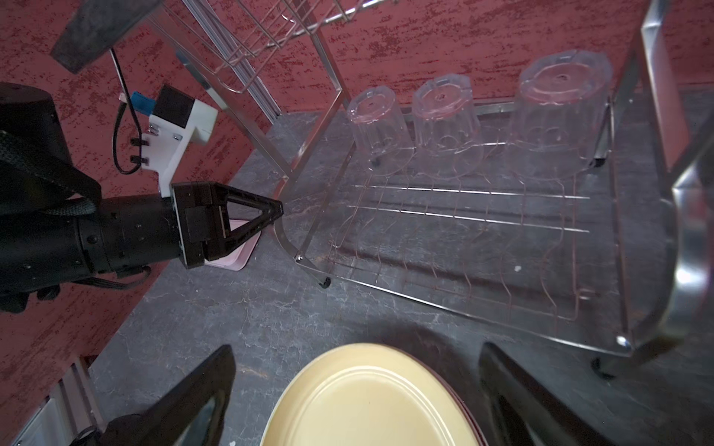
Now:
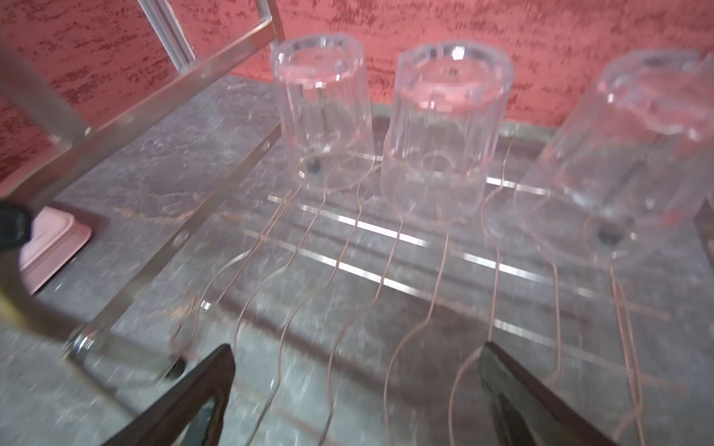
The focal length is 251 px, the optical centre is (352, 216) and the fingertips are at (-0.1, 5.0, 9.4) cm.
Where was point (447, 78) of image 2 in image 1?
[439, 102]
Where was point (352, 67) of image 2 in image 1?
[390, 105]
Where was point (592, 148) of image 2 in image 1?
[529, 116]
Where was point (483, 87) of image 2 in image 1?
[458, 101]
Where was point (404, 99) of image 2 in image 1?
[419, 117]
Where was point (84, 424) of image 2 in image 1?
[292, 310]
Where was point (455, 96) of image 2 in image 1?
[444, 110]
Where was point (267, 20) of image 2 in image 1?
[339, 90]
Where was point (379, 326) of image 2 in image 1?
[431, 245]
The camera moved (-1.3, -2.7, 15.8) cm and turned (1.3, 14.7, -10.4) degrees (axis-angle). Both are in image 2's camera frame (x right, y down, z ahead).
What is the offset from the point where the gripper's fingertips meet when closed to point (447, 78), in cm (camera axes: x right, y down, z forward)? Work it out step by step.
In image 1: (439, 102)
Lens distortion: small
With the camera's turn undone = (439, 102) rotated by (-1.3, -14.7, 10.4) degrees = (388, 126)
Parallax in x = 388 − 447 = -59 px
Pixels from centre = 388 − 352 = 36 px
Depth = (focal length × move right − pixels from centre × move ahead) / parallax = (251 × (-1.3) − 36 × 15.8) / (-59) = (-326.3 − 568.8) / (-59) = -895.1 / (-59) = 15.2 cm
Right of the camera ≈ 5.7 cm
Down from the camera ≈ -7.9 cm
Offset = (right, down, depth) − fingertips = (5.7, -7.9, 15.2) − (-0.1, 5.0, 9.4) = (5.8, -12.9, 5.8) cm
Between the fingers? no
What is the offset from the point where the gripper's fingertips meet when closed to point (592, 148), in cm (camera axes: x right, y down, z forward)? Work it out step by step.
In image 1: (529, 116)
Lens distortion: small
With the camera's turn undone = (529, 116) rotated by (-1.3, -14.7, 10.4) degrees = (457, 159)
Parallax in x = 457 − 592 = -135 px
Pixels from centre = 457 − 352 = 105 px
Depth = (focal length × move right − pixels from centre × move ahead) / parallax = (251 × (-1.3) − 105 × 15.8) / (-135) = (-326.3 − 1659) / (-135) = -1985.3 / (-135) = 14.7 cm
Right of the camera ≈ 14.1 cm
Down from the camera ≈ -3.8 cm
Offset = (right, down, depth) − fingertips = (14.1, -3.8, 14.7) − (-0.1, 5.0, 9.4) = (14.2, -8.8, 5.3) cm
Between the fingers? no
